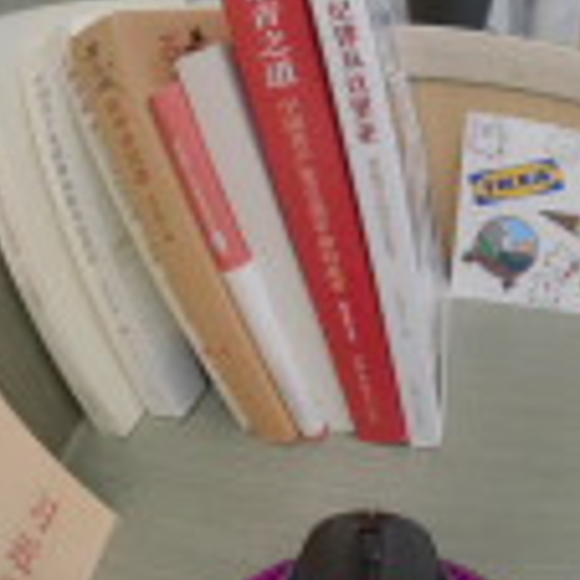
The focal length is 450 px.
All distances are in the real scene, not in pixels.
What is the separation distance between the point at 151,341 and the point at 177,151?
117 millimetres

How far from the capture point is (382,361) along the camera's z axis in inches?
7.96

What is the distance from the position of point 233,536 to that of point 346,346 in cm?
11.1

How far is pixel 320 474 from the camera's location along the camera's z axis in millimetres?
226

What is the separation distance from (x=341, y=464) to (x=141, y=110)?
200 mm

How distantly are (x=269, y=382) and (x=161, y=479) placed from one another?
3.52 inches

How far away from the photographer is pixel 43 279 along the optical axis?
0.686ft

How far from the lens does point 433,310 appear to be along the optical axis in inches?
9.53

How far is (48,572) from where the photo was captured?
16.4cm

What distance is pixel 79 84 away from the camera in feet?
0.504

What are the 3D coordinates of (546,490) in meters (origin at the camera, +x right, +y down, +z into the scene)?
(0.136, 0.102, 0.193)

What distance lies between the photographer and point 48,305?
0.708 feet

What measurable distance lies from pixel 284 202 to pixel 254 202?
1.3cm

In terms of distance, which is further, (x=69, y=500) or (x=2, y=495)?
(x=69, y=500)

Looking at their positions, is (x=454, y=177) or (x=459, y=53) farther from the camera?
(x=454, y=177)

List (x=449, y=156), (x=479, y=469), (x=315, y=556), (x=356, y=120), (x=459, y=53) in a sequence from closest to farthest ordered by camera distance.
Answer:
(x=315, y=556) → (x=356, y=120) → (x=479, y=469) → (x=459, y=53) → (x=449, y=156)

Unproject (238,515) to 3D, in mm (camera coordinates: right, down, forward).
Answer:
(-30, 114, 210)

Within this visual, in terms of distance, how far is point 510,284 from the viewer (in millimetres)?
328

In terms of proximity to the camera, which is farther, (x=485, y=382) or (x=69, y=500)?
(x=485, y=382)

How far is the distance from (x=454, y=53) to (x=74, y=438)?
0.366 meters

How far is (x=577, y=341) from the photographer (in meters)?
0.291

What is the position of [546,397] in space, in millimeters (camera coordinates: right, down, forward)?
(163, 63, 248)

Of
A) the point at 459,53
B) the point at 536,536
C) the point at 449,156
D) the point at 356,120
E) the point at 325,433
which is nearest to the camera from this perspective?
the point at 356,120
